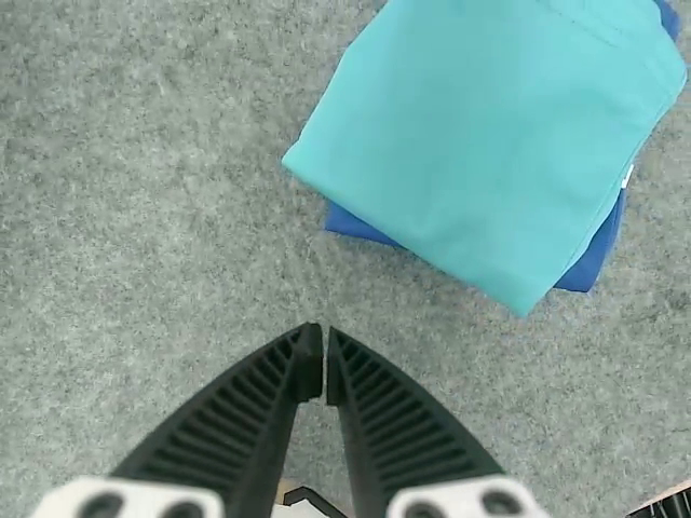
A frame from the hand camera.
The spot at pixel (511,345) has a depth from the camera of 285 mm.
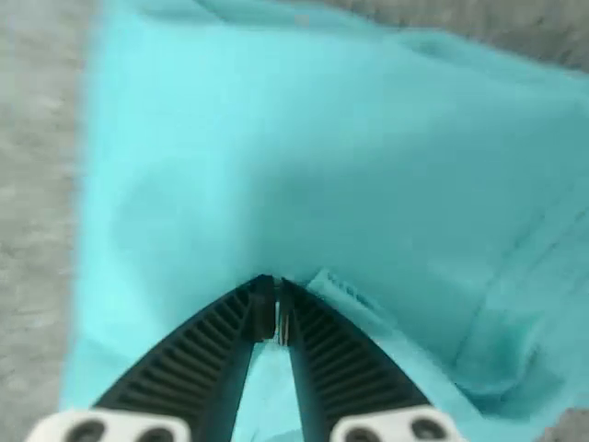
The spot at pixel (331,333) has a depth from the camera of 106 mm.
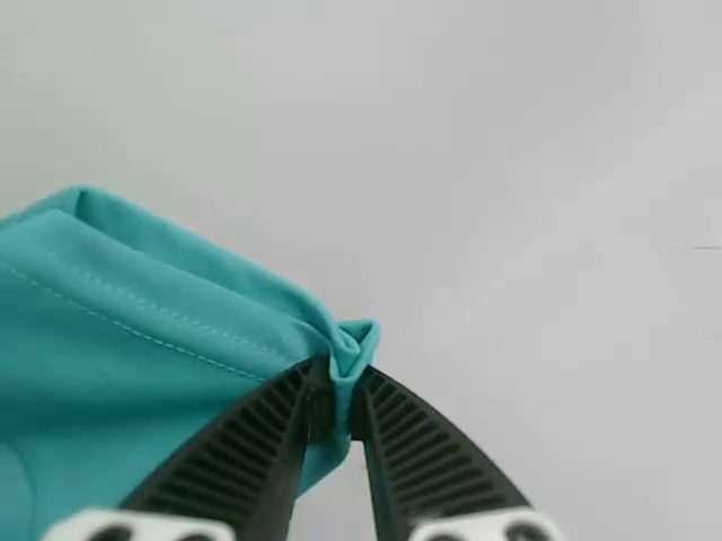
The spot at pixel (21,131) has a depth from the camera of 339 mm.
